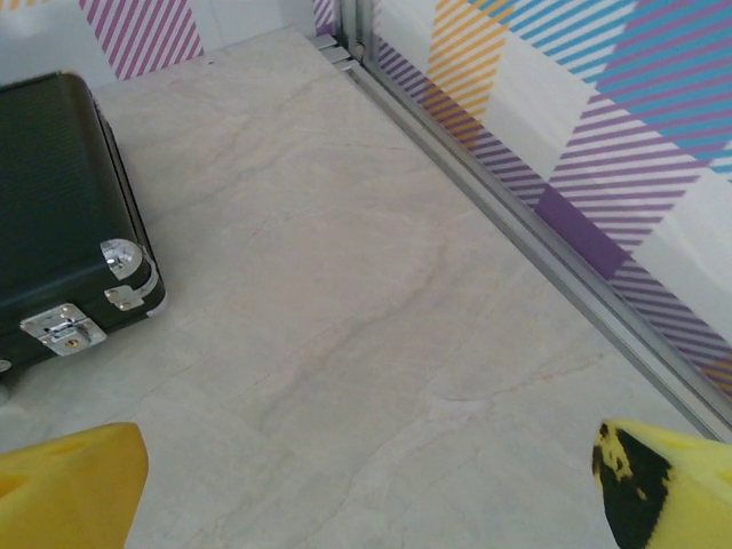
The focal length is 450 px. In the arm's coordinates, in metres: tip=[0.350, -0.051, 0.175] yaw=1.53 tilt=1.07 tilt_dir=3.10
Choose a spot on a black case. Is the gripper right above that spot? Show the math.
Black case: pixel (57, 206)
Where the gripper would land: (366, 529)
Error right in the image ≈ -0.173 m
Error up in the image ≈ 0.153 m
Image right, in the arm's axes = (cos(yaw), sin(yaw)) = (cos(1.53), sin(1.53)) = (0.041, 0.999)
Image up, in the arm's axes = (-sin(yaw), cos(yaw)) = (-0.999, 0.041)
Move = error right × image right + error up × image up = -0.173 × (0.041, 0.999) + 0.153 × (-0.999, 0.041) = (-0.160, -0.167) m
Target = tip + move = (0.350, -0.051) + (-0.160, -0.167) = (0.190, -0.218) m
Distance to move = √((-0.160)² + (-0.167)²) = 0.231 m
Lined up (within 0.02 m)? 0.231 ≥ 0.02, so no
